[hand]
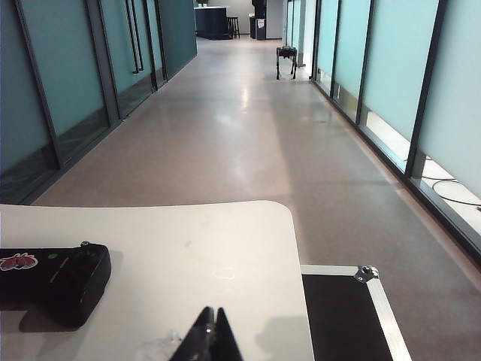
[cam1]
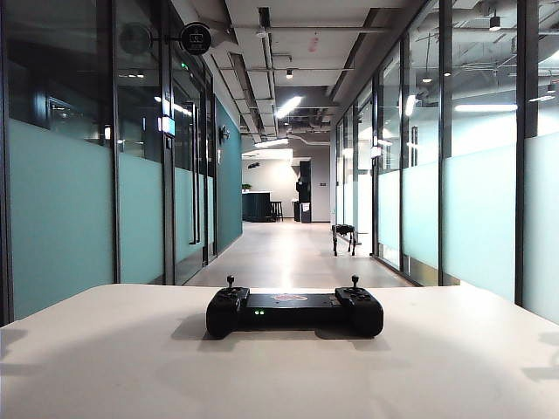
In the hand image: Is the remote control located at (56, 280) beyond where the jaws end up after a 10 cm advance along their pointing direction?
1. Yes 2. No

1

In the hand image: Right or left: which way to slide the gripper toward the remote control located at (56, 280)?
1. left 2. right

1

